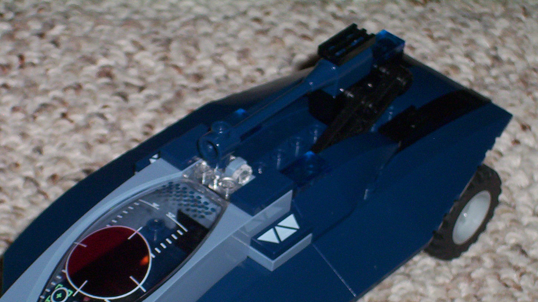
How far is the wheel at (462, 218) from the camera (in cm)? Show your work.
Opposite edges: (495, 171), (437, 257)
Real size ~ 3.0 cm
Size in the image = sqrt((495 - 437)**2 + (257 - 171)**2) = 104 px
Focal length ~ 2210 px
Distance = focal length * real size / size in the image = 2210 * 3.0 / 104 = 63.8 cm
